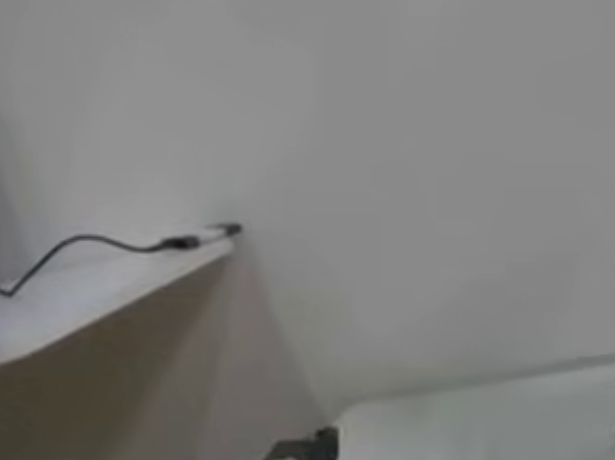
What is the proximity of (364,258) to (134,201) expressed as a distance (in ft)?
0.887

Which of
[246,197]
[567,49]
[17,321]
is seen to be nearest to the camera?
[17,321]

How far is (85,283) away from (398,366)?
328mm

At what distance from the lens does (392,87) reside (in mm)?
711

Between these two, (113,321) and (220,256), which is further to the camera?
(113,321)

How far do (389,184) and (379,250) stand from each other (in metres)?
0.071

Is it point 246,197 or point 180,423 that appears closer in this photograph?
point 246,197

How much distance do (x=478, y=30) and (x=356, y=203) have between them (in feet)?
0.703

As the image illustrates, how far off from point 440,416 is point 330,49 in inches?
15.21

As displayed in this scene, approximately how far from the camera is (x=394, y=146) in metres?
0.721

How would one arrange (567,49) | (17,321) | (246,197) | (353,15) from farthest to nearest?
(246,197)
(353,15)
(567,49)
(17,321)

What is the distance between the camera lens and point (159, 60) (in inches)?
31.14

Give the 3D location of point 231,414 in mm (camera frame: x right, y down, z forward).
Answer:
(-88, 220, 846)

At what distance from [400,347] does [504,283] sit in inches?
5.38

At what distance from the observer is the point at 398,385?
2.525ft

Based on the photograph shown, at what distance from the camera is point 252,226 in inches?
31.17

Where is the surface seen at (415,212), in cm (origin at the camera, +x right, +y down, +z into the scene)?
(11.4, -1.9, 72.7)

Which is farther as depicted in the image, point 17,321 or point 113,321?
point 113,321

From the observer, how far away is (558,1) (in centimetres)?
64.1

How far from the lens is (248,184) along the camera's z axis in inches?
30.86

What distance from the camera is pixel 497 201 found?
27.39 inches

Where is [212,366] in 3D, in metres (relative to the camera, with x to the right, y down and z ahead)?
(-0.108, 0.160, 0.842)

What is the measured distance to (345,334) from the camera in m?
0.780
